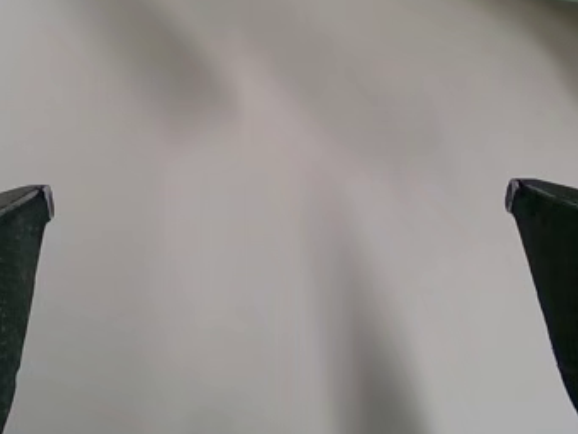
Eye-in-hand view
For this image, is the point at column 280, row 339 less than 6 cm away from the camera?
nope

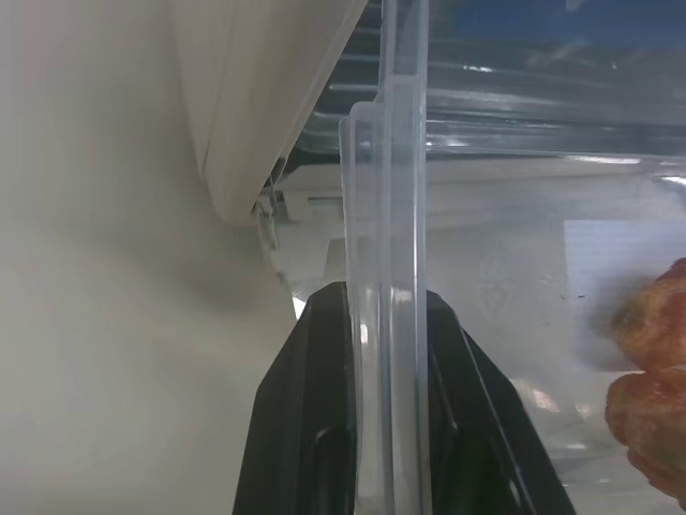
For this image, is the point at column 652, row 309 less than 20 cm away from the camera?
yep

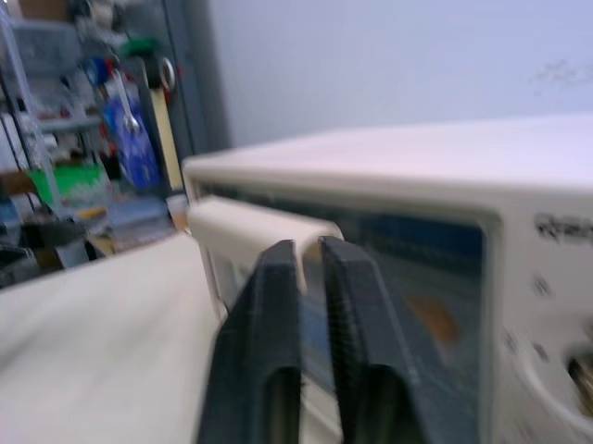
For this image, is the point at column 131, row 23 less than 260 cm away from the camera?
yep

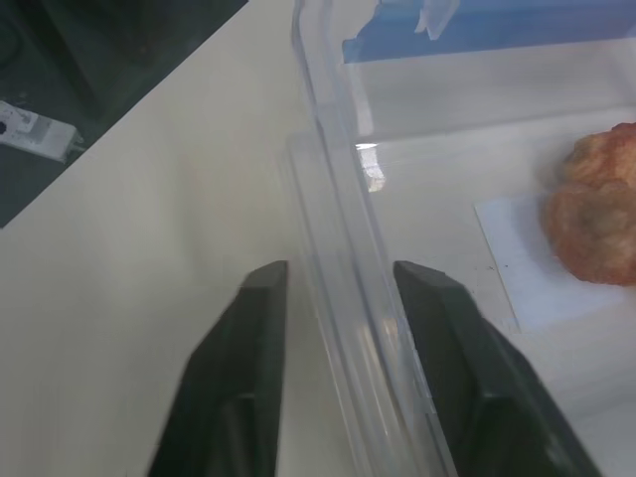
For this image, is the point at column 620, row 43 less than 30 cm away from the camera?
yep

